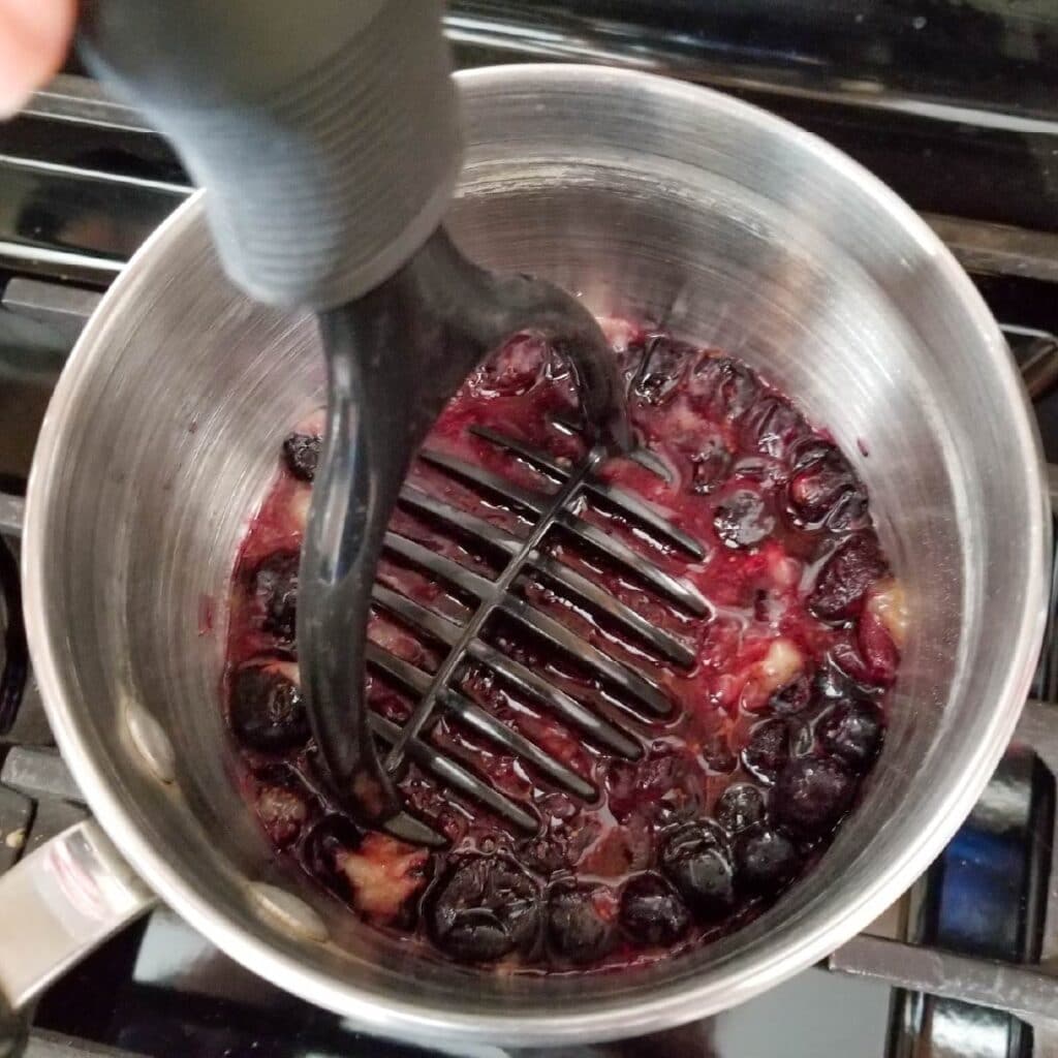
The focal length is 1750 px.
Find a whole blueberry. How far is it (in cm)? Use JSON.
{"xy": [485, 910], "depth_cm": 33.6}
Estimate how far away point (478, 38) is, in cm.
37.7
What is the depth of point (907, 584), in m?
0.355
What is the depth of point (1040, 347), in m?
0.381
